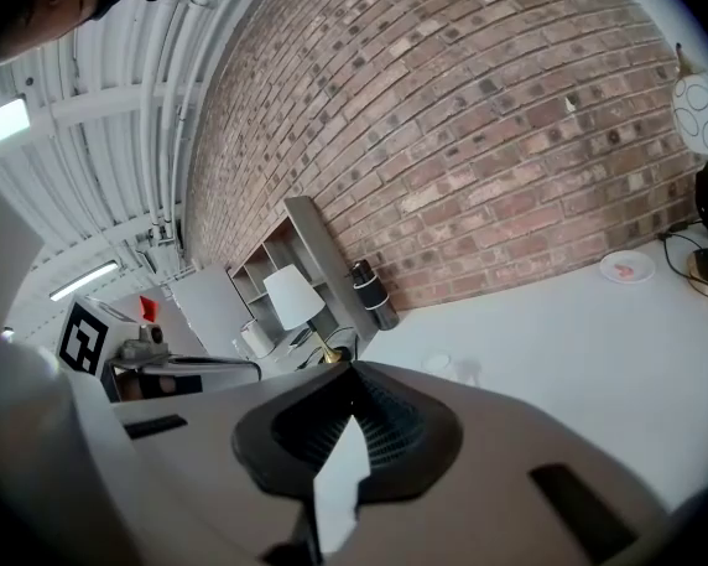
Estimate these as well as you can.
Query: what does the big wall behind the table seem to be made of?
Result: it looks like it's made of reddish bricks with mortar between them.
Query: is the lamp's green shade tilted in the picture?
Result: the lampshade is white, not green
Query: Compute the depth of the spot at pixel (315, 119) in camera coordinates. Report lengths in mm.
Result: 520 millimetres
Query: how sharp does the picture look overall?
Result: it's a bit soft and hazy, with strong wide-angle distortion.
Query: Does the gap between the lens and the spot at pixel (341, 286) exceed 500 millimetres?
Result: Yes
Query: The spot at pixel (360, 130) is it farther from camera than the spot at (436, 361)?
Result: Yes
